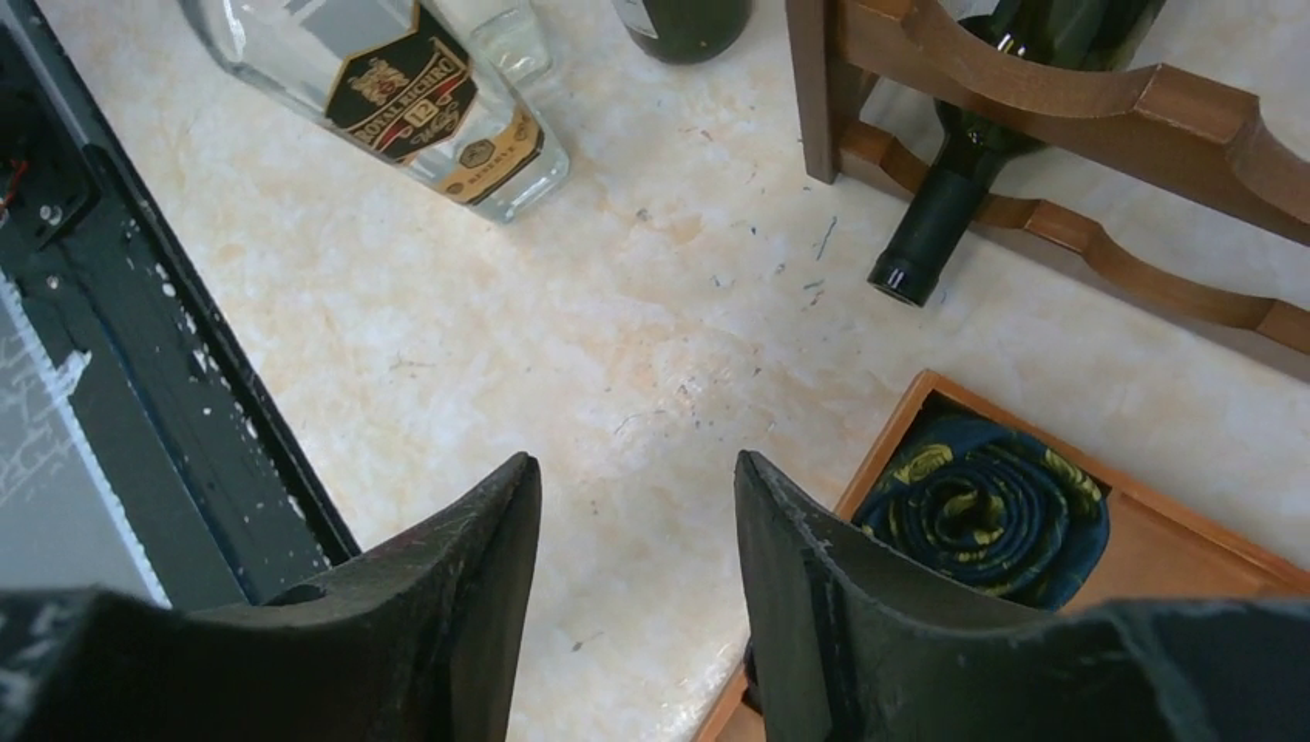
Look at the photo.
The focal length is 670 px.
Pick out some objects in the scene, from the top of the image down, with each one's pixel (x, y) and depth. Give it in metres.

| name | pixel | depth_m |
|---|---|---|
| green wine bottle | [1072, 34] | 0.270 |
| clear glass bottle | [390, 78] | 0.255 |
| wooden wine rack | [1204, 141] | 0.181 |
| rolled dark blue cloth | [987, 506] | 0.288 |
| wooden tray | [1157, 546] | 0.297 |

